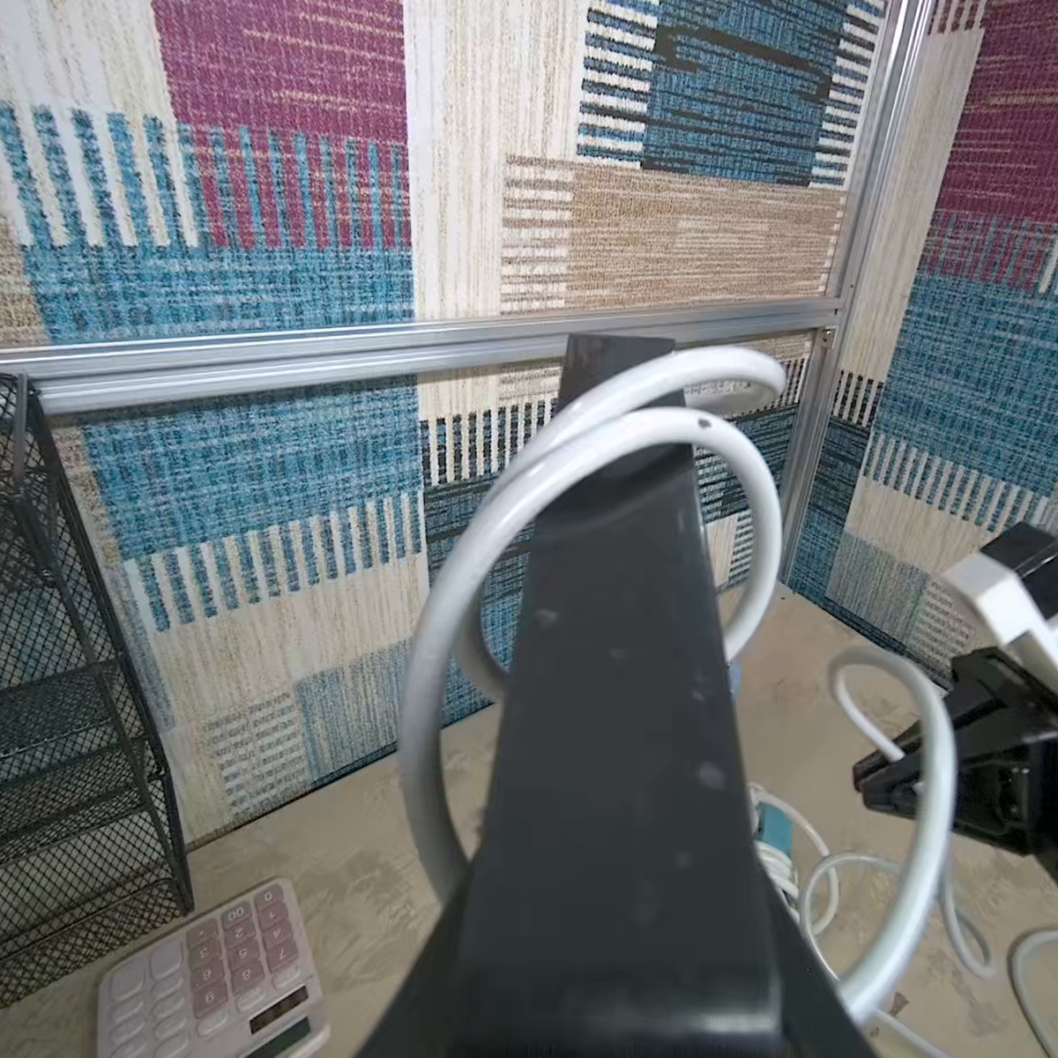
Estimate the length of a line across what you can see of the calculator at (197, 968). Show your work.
Actual size ≈ 13.6 cm
Edge pixels: (111, 968), (314, 968)
Apparent size = 314 − 111 = 203 px
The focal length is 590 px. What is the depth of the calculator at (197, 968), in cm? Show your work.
Distance = focal length × actual size ÷ apparent size = 590 × 13.6 ÷ 203 = 39.5 cm
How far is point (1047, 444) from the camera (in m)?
0.639
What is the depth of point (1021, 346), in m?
0.637
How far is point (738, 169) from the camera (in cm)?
59.1
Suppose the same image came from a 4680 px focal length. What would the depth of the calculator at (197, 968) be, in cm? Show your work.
Distance = focal length × actual size ÷ apparent size = 4680 × 13.6 ÷ 203 = 313.5 cm
